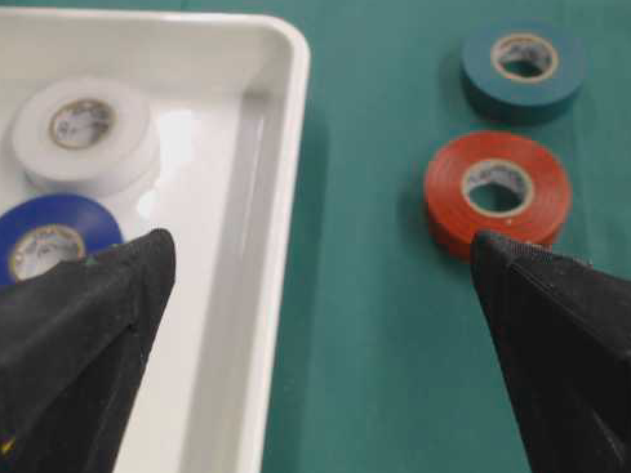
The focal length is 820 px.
Query: Please tell me the depth of the point at column 60, row 458 as seen from the camera. Report lengths in cm.
Result: 12.7 cm
Query: i need the depth for the point at column 543, row 232
Report lengths in cm.
Result: 41.5 cm
Query: Estimate the distance between the camera and the point at column 586, row 231. Report lengths in cm.
Result: 43.6 cm
Query: How distant is the point at column 311, row 184 from the point at column 448, row 133 in cm?
Result: 8.6 cm
Query: Find the depth of the point at column 490, row 116. Report lengths in cm.
Result: 47.7 cm
